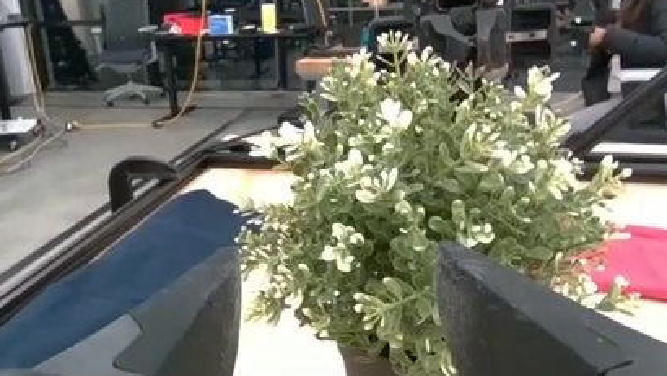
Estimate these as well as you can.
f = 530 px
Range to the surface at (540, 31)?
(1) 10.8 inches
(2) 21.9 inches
(2)
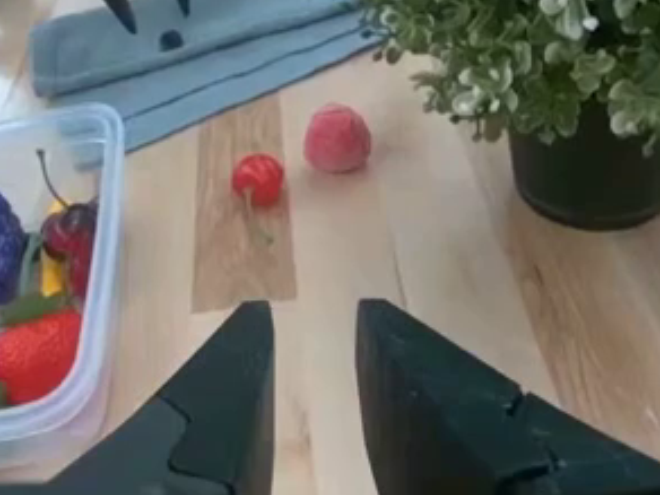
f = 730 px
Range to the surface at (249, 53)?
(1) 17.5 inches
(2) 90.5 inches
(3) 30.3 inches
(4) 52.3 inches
(1)
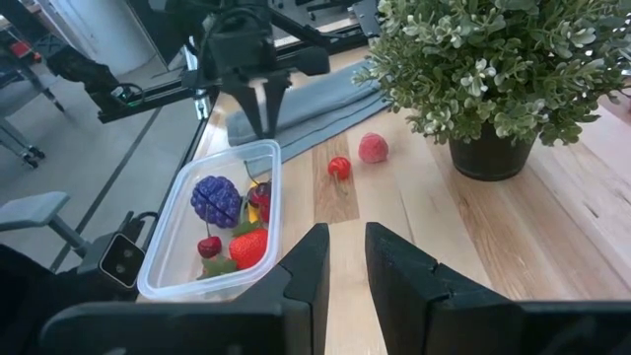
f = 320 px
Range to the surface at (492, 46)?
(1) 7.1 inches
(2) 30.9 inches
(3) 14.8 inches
(1)
